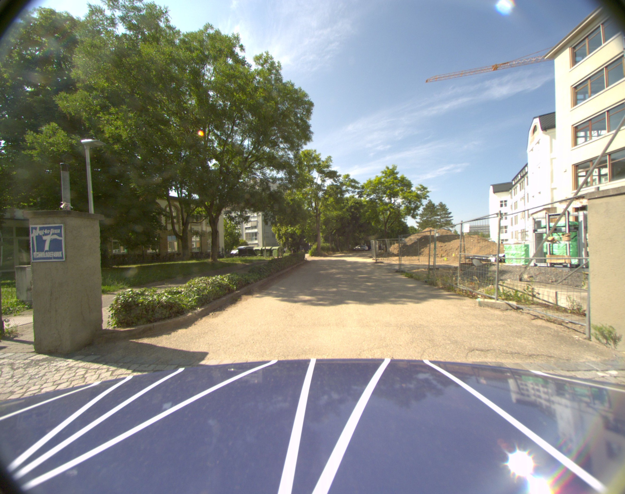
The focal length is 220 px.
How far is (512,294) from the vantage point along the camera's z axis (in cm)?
528

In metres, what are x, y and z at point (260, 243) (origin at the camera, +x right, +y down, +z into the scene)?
(-14.39, -1.57, 59.29)

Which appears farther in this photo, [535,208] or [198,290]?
[535,208]

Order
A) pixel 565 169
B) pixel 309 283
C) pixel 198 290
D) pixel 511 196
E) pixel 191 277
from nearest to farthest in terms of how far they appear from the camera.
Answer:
pixel 198 290, pixel 309 283, pixel 191 277, pixel 565 169, pixel 511 196

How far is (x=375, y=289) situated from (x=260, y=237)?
179 feet

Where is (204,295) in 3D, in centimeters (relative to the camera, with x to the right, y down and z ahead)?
(-243, 103, 488)

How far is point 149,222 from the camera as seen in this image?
13.6 metres

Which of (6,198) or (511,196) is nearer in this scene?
(6,198)

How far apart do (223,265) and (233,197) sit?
285 inches

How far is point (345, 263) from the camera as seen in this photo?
18769 mm

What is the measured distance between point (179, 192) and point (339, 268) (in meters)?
10.3

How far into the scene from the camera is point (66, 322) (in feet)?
9.84

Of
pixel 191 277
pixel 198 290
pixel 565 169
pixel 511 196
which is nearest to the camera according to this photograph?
pixel 198 290

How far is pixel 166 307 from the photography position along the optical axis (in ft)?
13.4

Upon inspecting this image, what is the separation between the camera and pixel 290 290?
782 cm

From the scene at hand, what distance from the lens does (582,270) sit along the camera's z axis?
2953 millimetres

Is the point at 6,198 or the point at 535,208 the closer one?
the point at 6,198

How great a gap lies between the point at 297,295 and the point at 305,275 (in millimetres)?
4638

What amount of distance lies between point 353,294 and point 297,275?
17.7 ft

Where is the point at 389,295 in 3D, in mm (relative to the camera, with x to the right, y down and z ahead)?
(2286, 1388, 6615)

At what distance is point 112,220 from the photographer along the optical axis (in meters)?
11.3

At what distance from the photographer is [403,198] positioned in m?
25.2

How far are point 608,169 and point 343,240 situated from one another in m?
36.9
